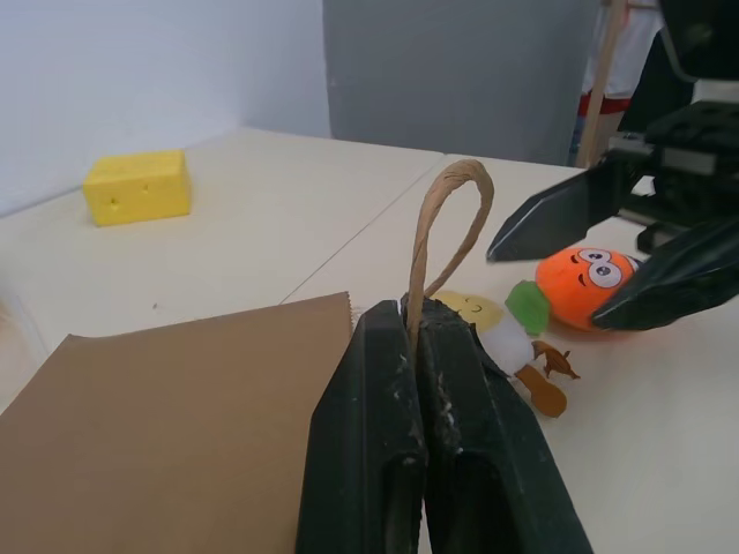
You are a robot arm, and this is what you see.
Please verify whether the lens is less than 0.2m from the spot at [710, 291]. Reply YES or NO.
YES
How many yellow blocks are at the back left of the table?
There is one yellow block there.
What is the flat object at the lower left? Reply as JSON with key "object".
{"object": "brown paper or cardboard sheet"}
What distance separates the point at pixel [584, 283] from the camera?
approx. 0.328m
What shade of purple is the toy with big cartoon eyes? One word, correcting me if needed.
Orange
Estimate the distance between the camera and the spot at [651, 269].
approx. 0.136m
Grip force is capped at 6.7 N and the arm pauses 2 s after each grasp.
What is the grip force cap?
6.7 N
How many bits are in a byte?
Eight bits
